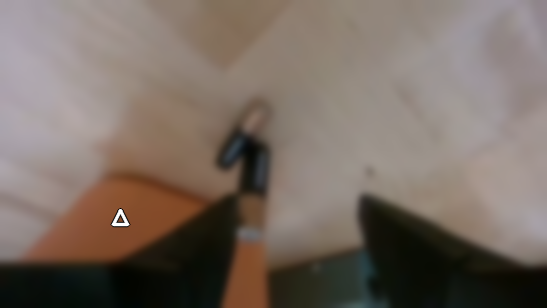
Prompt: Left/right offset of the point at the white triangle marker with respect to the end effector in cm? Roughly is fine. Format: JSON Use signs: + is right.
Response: {"right_cm": -9}

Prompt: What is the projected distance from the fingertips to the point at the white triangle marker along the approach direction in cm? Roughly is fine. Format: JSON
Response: {"result_cm": 3}

